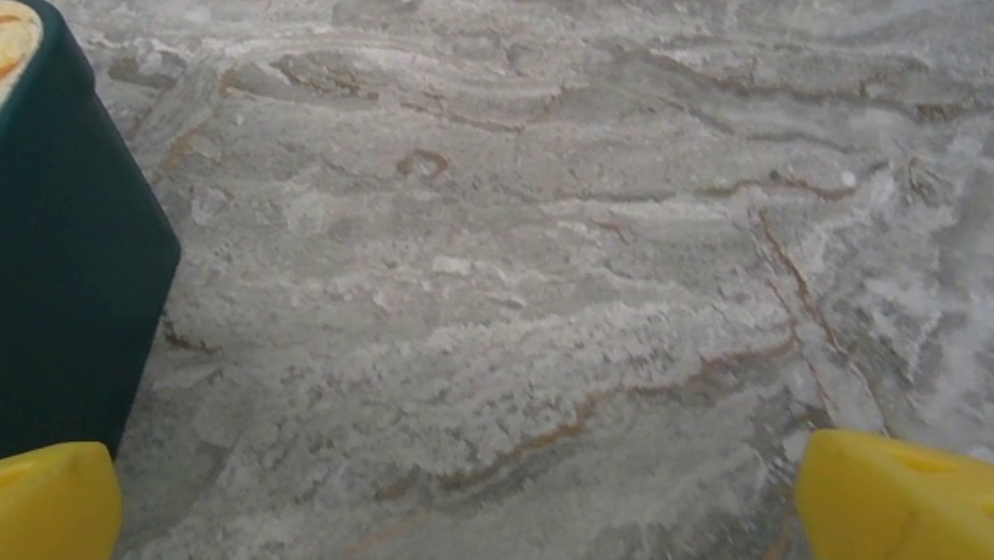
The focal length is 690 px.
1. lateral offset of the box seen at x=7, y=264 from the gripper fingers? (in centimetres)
Left: 7.5 cm
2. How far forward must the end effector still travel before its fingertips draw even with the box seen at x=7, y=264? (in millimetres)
30 mm
